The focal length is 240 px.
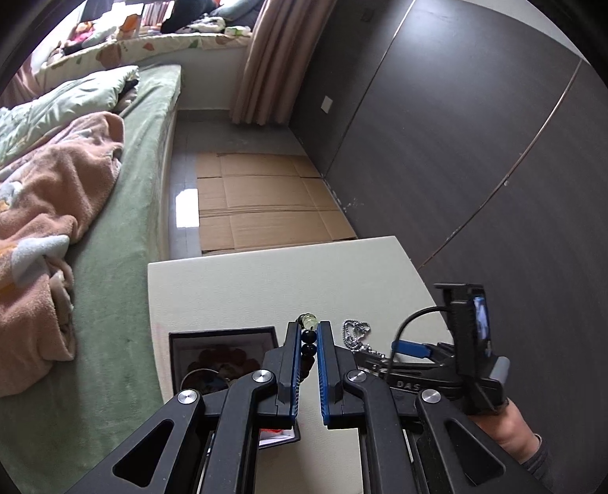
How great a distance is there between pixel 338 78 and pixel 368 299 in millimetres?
1244

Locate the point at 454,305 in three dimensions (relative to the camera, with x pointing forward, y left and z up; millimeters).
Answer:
(152, -112, -42)

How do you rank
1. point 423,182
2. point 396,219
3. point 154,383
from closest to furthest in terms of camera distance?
point 154,383
point 423,182
point 396,219

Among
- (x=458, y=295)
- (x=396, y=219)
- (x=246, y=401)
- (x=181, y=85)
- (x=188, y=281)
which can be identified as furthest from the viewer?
(x=181, y=85)

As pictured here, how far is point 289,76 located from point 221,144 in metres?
0.626

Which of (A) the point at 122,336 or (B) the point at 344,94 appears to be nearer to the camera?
(A) the point at 122,336

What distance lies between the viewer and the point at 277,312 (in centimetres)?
29.5

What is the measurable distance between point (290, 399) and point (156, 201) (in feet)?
1.655

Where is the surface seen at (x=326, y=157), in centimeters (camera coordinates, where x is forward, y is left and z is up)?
(127.8, -12.5, 49.6)

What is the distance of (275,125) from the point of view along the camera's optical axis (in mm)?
1641

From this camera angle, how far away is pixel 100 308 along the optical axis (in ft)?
0.700

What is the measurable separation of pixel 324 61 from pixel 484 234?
129.6 centimetres

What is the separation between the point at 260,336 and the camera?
225 millimetres

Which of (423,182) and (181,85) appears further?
(181,85)

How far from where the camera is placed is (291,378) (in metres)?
0.074

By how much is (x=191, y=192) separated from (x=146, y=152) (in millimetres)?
579

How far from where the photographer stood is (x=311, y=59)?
1271mm

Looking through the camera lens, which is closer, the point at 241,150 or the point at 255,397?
the point at 255,397

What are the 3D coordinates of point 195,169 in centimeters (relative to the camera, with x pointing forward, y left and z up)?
(108.6, 53.8, 39.6)

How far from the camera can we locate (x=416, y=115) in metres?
0.728

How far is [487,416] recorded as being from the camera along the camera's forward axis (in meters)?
0.120

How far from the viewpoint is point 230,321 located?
26.9 cm

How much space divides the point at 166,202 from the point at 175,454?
81.0 cm
